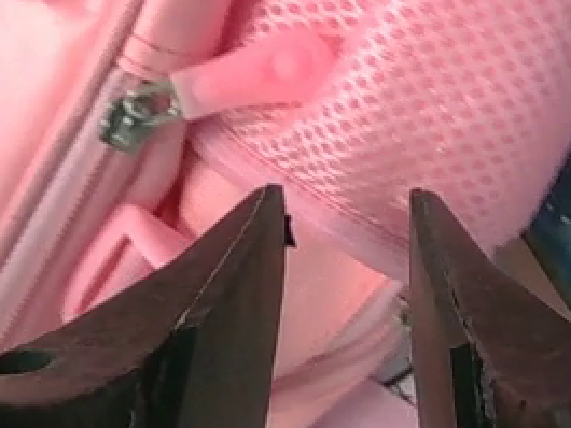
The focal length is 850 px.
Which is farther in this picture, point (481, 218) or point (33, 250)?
point (33, 250)

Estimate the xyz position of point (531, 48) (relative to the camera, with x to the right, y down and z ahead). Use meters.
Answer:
(0.043, -0.029, 0.143)

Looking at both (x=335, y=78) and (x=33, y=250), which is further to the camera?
(x=33, y=250)

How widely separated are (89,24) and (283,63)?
0.132ft

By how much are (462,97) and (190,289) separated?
0.230 feet

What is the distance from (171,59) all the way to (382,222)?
5.2 cm

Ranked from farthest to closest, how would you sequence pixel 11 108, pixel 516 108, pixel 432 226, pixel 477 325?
1. pixel 11 108
2. pixel 516 108
3. pixel 432 226
4. pixel 477 325

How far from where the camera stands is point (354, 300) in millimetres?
179

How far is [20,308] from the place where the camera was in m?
0.194

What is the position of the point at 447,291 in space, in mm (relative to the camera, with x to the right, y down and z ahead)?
(18, 9, 97)

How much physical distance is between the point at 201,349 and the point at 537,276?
0.135m

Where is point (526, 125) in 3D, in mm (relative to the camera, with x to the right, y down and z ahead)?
(44, -16, 151)

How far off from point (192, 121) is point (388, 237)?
0.159 feet

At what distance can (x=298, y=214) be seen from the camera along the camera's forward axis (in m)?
0.169

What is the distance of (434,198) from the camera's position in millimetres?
136

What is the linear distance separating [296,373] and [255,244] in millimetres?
84

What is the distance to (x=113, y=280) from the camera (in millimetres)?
190

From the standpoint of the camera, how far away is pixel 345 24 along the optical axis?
0.518ft

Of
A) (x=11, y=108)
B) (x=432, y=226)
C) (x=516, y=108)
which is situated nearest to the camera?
(x=432, y=226)

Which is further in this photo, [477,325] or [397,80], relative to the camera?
[397,80]

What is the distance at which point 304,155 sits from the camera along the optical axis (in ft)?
0.538

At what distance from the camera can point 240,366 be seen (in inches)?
4.18

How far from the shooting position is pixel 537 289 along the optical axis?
203mm
